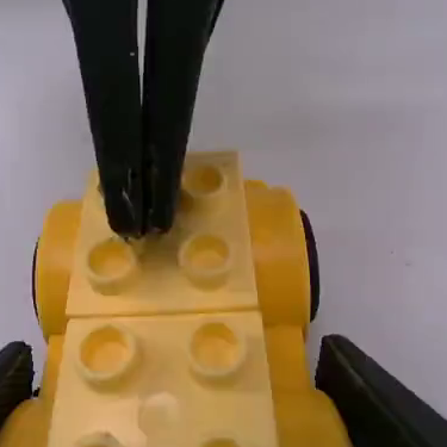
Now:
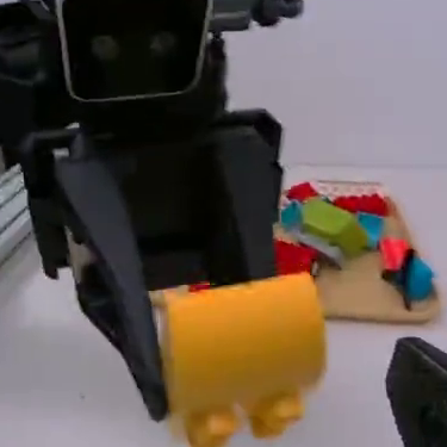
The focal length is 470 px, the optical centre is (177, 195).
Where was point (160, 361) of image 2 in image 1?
moved
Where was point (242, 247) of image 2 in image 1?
moved
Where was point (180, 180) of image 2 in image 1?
moved
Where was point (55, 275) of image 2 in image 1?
moved
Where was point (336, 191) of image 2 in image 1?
out of view
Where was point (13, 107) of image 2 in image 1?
out of view
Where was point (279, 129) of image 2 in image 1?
moved
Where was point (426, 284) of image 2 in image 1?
out of view
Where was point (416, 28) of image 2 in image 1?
out of view
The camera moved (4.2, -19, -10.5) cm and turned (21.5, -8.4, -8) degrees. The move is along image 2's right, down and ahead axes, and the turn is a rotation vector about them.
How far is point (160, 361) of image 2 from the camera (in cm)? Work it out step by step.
Same point in image 1: it moved, so can't triangulate
Estimated depth ≈ 12.5 cm
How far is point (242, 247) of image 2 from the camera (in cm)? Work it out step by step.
Same point in image 1: it moved, so can't triangulate
Estimated depth ≈ 14.9 cm
